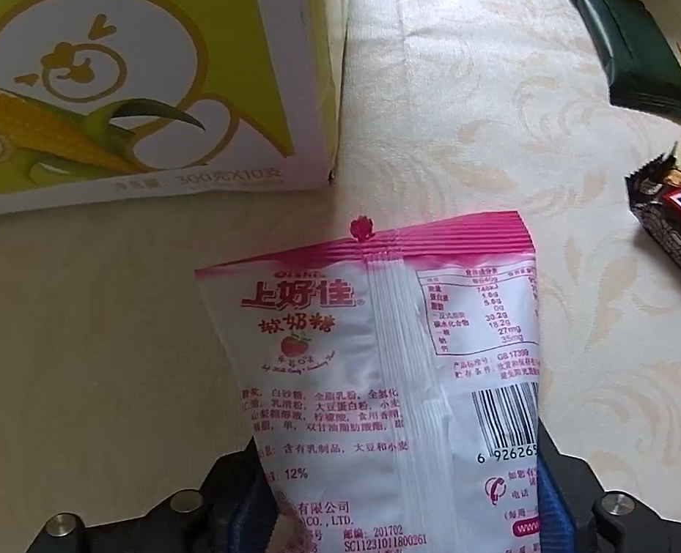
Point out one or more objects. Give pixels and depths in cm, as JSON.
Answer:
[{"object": "dark green packet", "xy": [630, 51], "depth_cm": 16.9}, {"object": "round table", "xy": [110, 366], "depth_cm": 14.0}, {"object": "yellow-green bear carton", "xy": [59, 36], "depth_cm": 7.6}]

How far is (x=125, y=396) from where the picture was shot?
136 millimetres

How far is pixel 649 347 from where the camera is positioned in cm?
12.5

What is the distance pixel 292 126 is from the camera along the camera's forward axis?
4.83 inches

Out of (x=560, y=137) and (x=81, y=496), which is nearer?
(x=81, y=496)

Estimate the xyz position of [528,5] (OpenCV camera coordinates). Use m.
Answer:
(0.091, -0.144, 0.191)

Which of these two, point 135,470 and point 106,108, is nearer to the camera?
point 106,108

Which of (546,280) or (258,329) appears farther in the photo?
(546,280)

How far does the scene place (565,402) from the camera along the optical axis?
0.12m

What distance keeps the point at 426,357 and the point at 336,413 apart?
0.03m

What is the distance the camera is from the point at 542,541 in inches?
2.97

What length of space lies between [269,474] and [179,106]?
0.306 feet

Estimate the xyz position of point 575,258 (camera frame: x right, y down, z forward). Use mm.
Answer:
(80, -7, 140)

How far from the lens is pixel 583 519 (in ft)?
0.21

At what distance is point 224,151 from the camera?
0.432 feet

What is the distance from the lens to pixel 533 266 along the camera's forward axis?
132mm

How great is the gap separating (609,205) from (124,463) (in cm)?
19.4

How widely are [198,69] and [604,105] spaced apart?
0.16m
